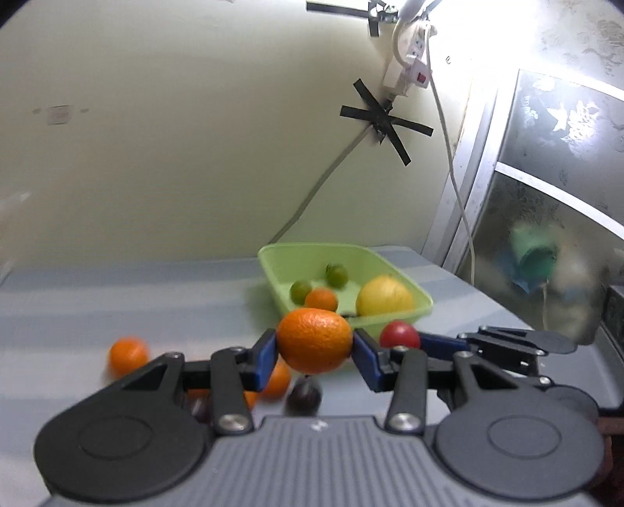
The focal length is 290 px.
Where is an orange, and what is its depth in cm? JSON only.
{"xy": [315, 340], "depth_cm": 13.2}
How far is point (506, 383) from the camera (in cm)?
7.1
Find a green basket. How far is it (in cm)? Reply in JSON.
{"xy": [287, 263], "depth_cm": 39.5}
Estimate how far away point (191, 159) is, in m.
0.35
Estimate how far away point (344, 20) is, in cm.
33.4
